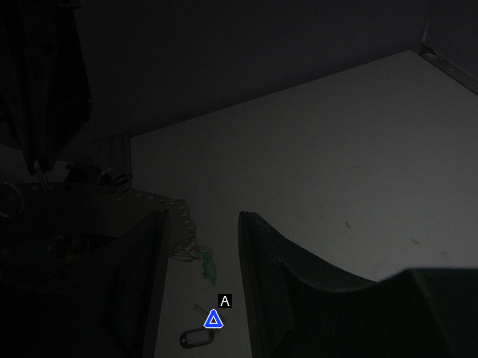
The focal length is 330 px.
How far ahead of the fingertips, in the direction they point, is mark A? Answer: roughly 2.3 in
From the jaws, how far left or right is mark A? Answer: 0.3 in to the right
